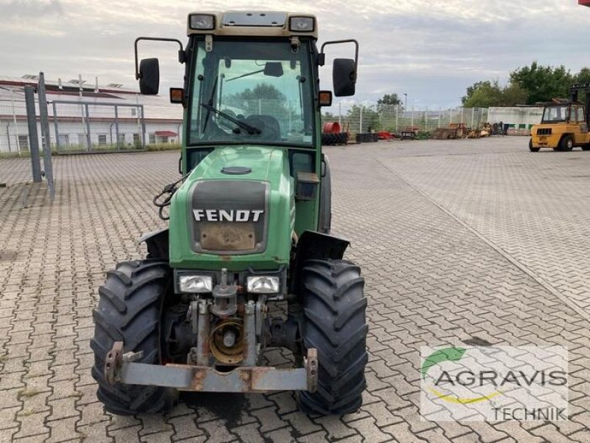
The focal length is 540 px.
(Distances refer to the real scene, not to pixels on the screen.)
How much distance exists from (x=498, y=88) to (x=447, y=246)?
6330 cm

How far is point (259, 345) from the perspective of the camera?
317 centimetres

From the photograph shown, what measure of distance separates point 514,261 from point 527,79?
198 ft

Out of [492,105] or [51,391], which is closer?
[51,391]

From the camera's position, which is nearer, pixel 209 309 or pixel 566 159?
pixel 209 309

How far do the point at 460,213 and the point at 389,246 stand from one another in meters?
3.31

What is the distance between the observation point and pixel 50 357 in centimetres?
414

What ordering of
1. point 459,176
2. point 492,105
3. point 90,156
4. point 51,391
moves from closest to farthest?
1. point 51,391
2. point 459,176
3. point 90,156
4. point 492,105

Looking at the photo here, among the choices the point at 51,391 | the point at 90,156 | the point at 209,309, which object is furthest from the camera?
the point at 90,156

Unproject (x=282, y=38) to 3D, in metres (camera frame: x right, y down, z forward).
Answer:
(-0.10, -1.45, 4.26)

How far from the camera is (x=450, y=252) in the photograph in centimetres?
736

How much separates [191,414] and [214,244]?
1.15m

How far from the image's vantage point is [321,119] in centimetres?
443

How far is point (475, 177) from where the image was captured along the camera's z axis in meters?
16.2

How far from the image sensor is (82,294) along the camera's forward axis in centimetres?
548

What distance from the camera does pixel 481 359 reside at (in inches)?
165

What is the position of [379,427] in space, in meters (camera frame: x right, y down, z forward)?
(0.52, 1.27, 3.30)

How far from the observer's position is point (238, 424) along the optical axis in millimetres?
3299

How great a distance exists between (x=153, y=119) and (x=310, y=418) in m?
35.8

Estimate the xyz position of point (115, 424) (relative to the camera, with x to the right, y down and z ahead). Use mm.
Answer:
(-1100, 1244, 3285)

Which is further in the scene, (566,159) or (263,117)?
(566,159)

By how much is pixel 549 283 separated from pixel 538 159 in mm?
17969

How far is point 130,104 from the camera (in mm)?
22328
